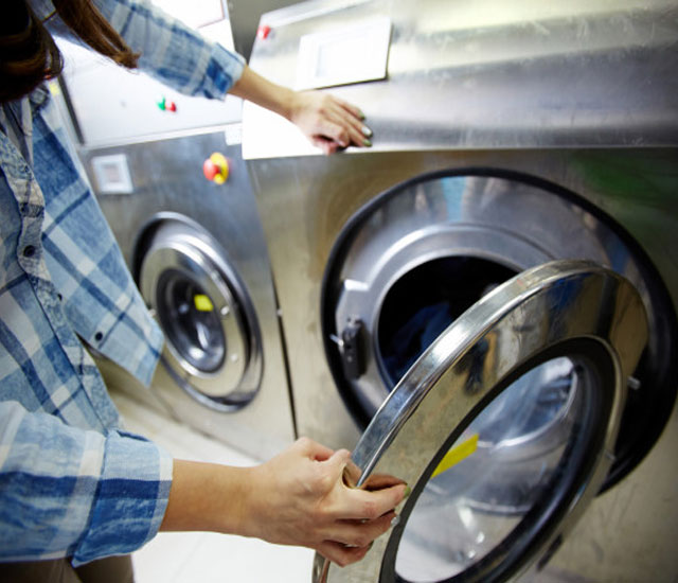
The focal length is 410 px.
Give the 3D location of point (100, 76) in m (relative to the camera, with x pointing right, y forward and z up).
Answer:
(-0.65, 1.12, 0.58)

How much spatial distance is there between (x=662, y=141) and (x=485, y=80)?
0.74 ft

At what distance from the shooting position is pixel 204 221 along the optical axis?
101cm

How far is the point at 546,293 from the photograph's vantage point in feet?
1.37

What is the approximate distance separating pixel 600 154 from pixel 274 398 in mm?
887

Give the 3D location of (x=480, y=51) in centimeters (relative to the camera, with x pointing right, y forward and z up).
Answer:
(19, 57, 33)

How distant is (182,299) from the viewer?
1.38 meters

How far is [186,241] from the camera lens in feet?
3.56

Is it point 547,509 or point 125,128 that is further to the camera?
point 125,128

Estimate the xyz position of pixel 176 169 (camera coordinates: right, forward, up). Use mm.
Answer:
(-392, 998, 295)

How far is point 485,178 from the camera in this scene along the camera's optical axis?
1.98 feet

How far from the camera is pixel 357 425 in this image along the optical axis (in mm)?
892

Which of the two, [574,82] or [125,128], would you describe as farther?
[125,128]

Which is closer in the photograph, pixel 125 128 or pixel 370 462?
pixel 370 462

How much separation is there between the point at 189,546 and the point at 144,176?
1006mm

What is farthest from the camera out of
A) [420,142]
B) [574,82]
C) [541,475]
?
[541,475]

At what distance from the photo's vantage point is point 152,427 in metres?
1.59

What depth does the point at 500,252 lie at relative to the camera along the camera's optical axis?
61 cm

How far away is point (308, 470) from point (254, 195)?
619 mm

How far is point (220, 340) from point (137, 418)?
0.69m

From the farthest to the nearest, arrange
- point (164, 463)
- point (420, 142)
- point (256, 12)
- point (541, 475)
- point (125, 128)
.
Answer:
point (125, 128), point (256, 12), point (541, 475), point (420, 142), point (164, 463)

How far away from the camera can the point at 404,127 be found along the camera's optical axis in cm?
62

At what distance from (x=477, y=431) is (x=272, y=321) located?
507 mm
